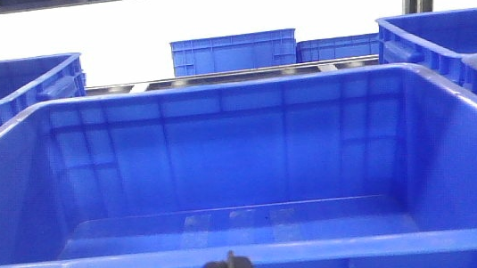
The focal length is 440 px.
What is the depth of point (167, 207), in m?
0.544
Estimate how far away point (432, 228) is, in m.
0.429
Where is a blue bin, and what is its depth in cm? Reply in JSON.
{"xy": [357, 182], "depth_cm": 52.2}
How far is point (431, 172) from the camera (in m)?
0.422
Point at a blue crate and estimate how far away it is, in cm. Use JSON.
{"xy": [268, 48], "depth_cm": 142.2}
